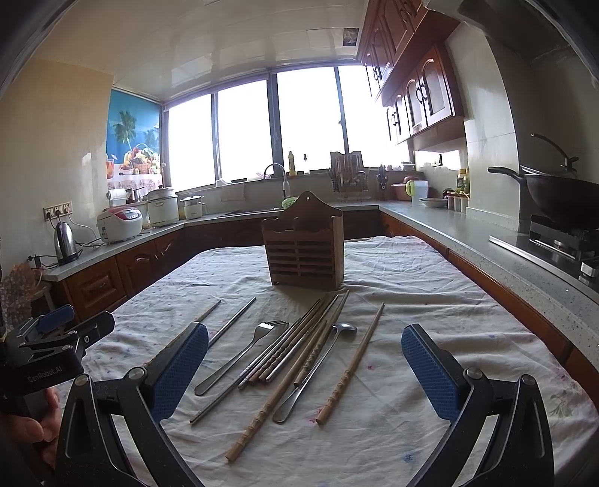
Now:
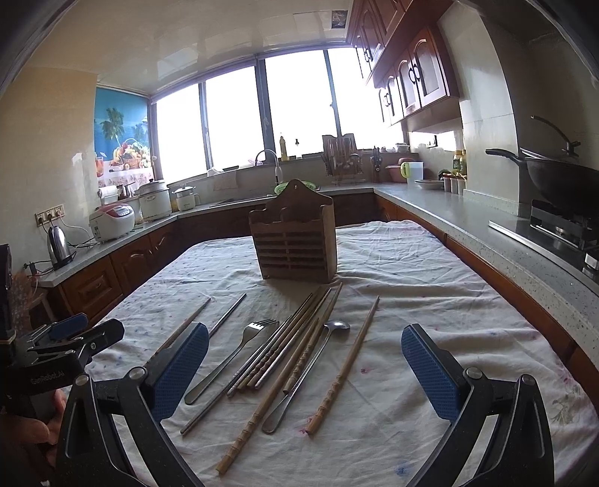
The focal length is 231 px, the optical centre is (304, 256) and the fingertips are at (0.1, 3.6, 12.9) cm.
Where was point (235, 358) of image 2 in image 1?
[246, 354]
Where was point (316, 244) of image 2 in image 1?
[325, 253]
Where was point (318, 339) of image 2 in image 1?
[327, 339]
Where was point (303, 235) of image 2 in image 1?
[313, 244]
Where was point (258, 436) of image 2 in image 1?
[269, 425]
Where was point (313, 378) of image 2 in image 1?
[322, 373]
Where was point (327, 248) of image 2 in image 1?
[336, 257]
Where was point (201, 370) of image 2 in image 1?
[212, 364]
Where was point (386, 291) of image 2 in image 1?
[391, 298]
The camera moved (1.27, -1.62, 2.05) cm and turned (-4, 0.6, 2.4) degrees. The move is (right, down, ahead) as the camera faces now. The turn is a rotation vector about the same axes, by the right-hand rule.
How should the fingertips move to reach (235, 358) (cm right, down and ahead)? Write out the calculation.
In image 1: (246, 354)
Lens distortion: too large to triangulate
Estimated depth ≈ 24.8 cm
Right of the camera ≈ -8.3 cm
Down from the camera ≈ 12.3 cm
From the fingertips = (right, down, depth) - fingertips = (-8.3, 12.3, 24.8) - (0.1, 3.6, 12.9) = (-8.4, 8.7, 11.9) cm
Between the fingers? no
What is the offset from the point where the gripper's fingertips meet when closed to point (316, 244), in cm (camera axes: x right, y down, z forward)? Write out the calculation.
In image 1: (325, 253)
Lens distortion: small
With the camera's turn undone = (325, 253) rotated by (4, -0.6, -2.4) degrees = (322, 236)
Shift in y = 236 - 244 = -8 px, too small to triangulate
Estimated depth ≈ 38.3 cm
Right of the camera = (x - centre x) × depth / focal length = (316 - 304) × 38.3 / 231 = 2.0 cm
Down from the camera = (y - centre y) × depth / focal length = (244 - 256) × 38.3 / 231 = -2.0 cm
From the fingertips = (right, down, depth) - fingertips = (2.0, -2.0, 38.3) - (0.1, 3.6, 12.9) = (1.9, -5.6, 25.4) cm
Between the fingers? no
